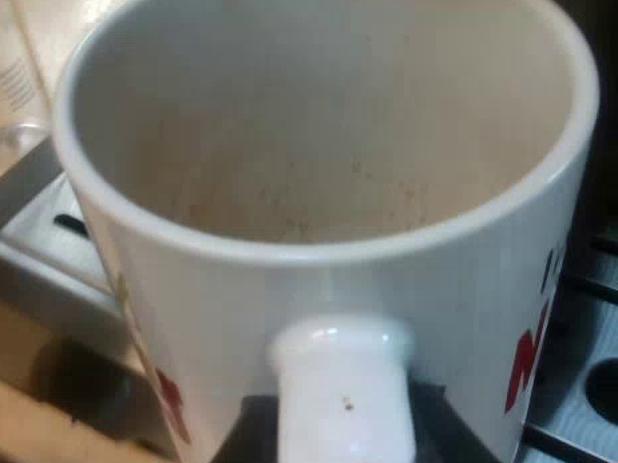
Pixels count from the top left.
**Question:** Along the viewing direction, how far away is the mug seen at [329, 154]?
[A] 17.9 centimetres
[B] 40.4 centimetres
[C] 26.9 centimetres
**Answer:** A

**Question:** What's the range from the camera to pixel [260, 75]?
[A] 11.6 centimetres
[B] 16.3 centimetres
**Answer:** B

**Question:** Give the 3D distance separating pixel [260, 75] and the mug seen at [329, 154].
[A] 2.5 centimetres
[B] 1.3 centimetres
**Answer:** A

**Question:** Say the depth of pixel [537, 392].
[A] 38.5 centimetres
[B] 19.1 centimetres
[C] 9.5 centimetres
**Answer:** B

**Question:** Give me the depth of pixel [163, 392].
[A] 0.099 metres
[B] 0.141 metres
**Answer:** B

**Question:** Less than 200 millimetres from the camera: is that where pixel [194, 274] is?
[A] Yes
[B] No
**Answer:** A

